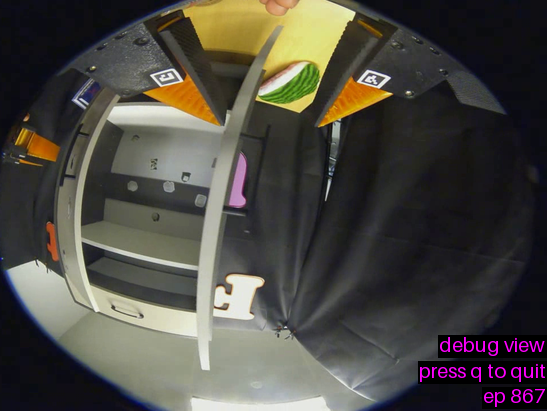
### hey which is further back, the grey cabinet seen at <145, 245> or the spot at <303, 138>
spot at <303, 138>

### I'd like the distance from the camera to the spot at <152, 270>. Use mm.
585

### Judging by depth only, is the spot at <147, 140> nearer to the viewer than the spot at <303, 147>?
yes

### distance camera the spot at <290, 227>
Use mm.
811

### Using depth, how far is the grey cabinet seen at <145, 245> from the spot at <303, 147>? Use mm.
778

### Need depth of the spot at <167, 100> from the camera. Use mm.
81

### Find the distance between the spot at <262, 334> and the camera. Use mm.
860

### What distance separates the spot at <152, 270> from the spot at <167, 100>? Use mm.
767

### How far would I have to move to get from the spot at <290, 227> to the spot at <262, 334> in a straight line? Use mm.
805

